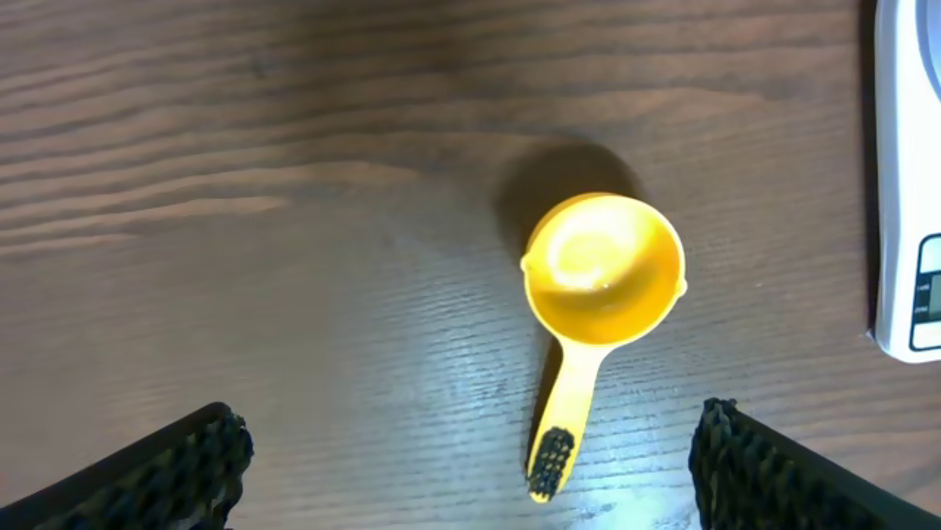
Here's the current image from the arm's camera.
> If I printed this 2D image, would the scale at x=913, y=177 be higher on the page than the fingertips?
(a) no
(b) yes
b
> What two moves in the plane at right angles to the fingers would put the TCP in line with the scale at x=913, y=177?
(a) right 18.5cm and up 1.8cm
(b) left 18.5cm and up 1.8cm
a
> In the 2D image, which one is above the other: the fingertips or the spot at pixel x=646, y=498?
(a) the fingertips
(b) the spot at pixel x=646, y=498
a
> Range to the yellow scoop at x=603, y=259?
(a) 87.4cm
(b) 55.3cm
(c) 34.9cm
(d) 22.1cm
d
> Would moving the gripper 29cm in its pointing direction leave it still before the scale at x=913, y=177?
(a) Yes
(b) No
b
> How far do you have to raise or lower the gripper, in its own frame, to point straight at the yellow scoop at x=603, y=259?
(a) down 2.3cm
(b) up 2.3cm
a
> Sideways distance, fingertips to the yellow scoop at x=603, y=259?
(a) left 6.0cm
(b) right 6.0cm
b
